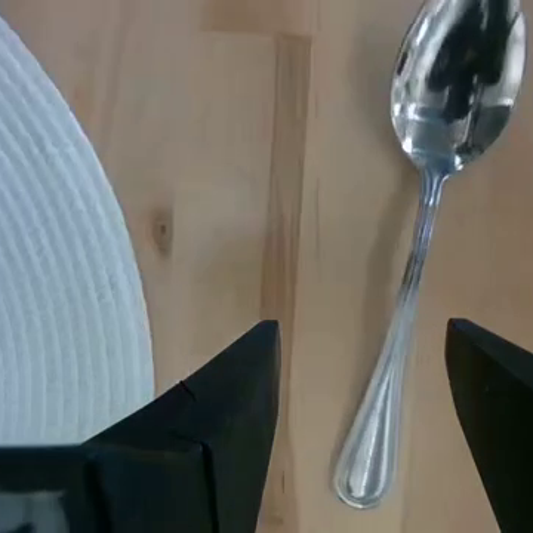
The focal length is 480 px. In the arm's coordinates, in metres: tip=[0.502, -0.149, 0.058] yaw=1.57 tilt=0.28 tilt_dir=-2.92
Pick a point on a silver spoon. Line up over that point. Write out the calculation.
Silver spoon: pixel (422, 242)
Where the gripper would land: (368, 305)
Offset right in the picture ≈ 0.018 m
Offset up in the picture ≈ 0.022 m
Picture right, in the arm's axes = (cos(yaw), sin(yaw)) = (cos(1.57), sin(1.57)) = (0.001, 1.000)
Picture up, in the arm's axes = (-sin(yaw), cos(yaw)) = (-1.000, 0.001)
Move = offset right * picture right + offset up * picture up = 0.018 * (0.001, 1.000) + 0.022 * (-1.000, 0.001) = (-0.022, 0.018) m
New position = tip + move = (0.502, -0.149) + (-0.022, 0.018) = (0.480, -0.131) m
Distance to move = sqrt((-0.022)^2 + 0.018^2) = 0.028 m
Already lined up (within 0.02 m)? 0.028 >= 0.02, so no
